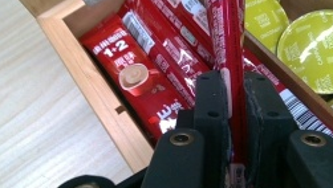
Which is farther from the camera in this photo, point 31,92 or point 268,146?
point 31,92

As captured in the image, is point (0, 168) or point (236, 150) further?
point (0, 168)

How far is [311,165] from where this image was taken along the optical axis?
0.194 ft

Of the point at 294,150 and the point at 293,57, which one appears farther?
the point at 293,57

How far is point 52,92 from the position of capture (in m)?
0.237

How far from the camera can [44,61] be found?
25.1 cm

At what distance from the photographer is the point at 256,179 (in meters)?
0.079

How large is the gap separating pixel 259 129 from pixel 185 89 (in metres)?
0.069

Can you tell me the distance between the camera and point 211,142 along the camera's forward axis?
0.251ft

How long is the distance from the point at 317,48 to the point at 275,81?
0.183 feet

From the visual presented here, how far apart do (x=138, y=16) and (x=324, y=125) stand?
11.3cm

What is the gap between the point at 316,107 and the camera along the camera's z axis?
0.117m

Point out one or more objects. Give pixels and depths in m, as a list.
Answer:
- red stick [226,2]: 0.094 m

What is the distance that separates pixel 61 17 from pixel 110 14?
0.090 feet

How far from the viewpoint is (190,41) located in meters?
0.154

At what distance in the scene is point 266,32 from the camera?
0.570 ft

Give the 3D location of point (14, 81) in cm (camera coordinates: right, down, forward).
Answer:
(-12.1, -1.1, 24.9)

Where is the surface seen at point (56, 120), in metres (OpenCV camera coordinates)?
(-0.080, 0.020, 0.226)
